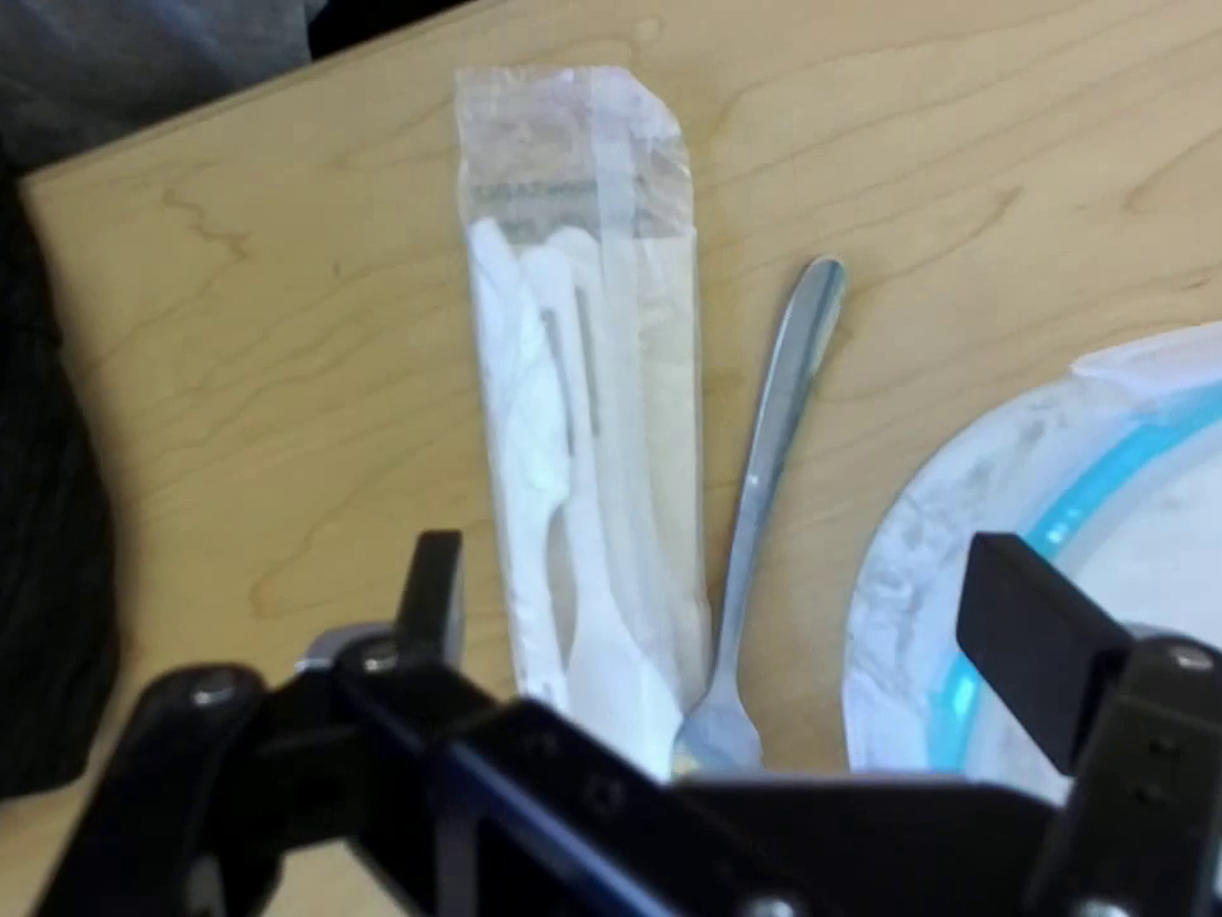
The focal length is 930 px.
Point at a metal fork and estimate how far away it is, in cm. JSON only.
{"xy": [717, 740], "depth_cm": 25.5}
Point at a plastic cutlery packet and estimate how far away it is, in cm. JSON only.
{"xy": [575, 180], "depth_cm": 22.4}
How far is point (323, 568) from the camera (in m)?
0.241
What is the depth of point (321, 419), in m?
0.233
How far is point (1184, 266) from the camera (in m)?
0.246
